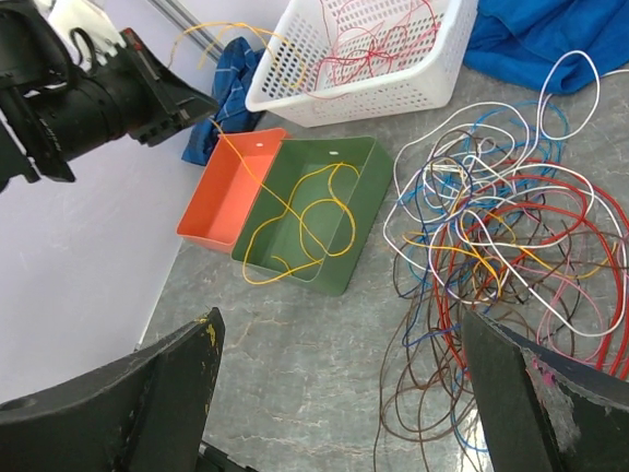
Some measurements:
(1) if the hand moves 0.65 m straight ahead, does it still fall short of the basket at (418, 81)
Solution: No
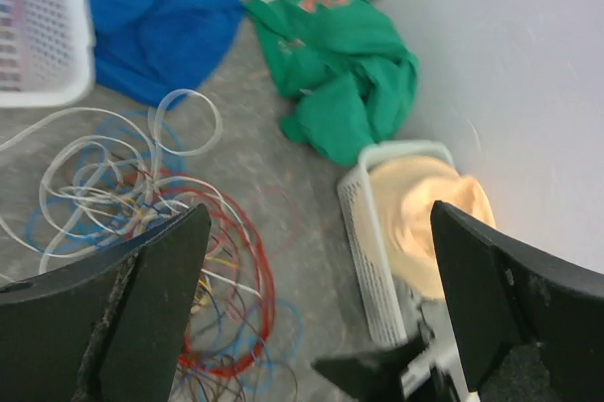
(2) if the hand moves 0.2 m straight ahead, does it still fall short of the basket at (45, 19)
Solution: Yes
